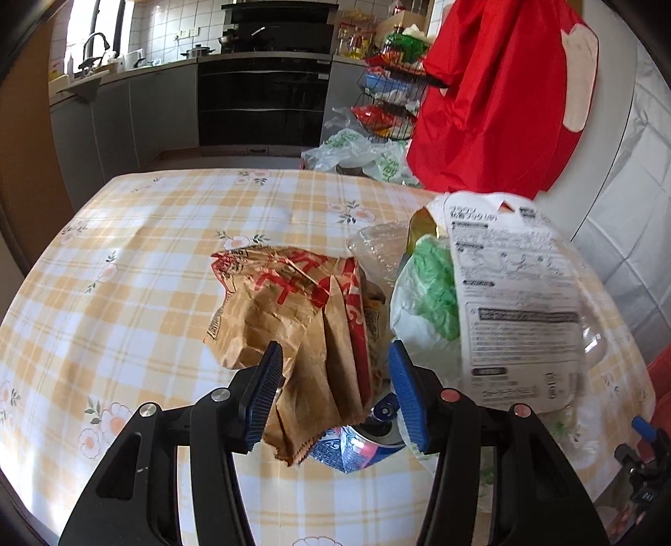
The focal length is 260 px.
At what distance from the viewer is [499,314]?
0.12 meters

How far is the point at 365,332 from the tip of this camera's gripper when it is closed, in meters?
0.02

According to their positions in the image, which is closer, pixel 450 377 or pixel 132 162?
pixel 450 377

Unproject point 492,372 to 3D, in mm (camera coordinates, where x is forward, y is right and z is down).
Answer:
(104, 78, 46)

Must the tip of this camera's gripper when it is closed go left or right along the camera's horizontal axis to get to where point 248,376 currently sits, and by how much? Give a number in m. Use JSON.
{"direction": "left", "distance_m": 0.031}

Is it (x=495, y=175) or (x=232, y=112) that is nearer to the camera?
(x=495, y=175)

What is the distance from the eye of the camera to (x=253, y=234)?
0.30 meters

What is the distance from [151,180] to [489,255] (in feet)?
1.73

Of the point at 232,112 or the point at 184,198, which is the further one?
the point at 232,112

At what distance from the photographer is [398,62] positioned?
2.728 ft

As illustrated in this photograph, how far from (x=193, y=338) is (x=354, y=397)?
6.06 inches

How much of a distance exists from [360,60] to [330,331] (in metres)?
1.79

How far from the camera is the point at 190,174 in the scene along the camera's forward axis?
391mm

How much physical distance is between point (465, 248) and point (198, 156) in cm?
200.6

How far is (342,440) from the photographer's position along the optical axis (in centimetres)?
14.4

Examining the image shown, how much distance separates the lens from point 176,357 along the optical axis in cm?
17.7

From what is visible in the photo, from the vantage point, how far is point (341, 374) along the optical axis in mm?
114

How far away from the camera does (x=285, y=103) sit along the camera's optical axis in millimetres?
1427

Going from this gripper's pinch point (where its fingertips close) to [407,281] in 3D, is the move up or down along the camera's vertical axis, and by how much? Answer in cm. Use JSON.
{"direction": "up", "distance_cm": 3.3}

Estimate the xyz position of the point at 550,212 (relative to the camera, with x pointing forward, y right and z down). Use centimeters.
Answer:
(49.4, 58.2, -17.8)

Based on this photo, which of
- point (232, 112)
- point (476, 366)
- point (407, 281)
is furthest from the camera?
point (232, 112)

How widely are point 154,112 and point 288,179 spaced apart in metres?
1.74

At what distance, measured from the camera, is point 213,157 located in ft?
5.20

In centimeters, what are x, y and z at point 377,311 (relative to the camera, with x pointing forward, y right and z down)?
(15.5, 2.7, 2.0)

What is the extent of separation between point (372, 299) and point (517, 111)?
1.598ft

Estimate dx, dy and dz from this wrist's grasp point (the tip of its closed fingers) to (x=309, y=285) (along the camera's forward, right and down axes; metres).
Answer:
(0.030, -0.015, -0.031)

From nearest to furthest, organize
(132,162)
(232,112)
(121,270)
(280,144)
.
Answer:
(121,270) < (132,162) < (232,112) < (280,144)
